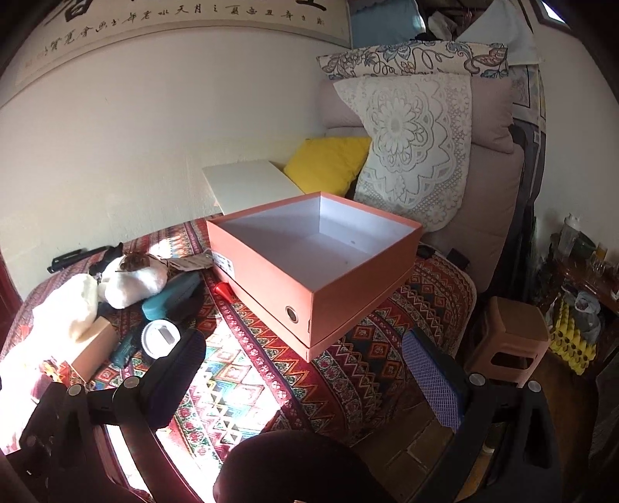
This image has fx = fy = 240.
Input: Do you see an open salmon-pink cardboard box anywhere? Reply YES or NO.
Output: YES
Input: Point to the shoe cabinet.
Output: I can't spot any shoe cabinet.
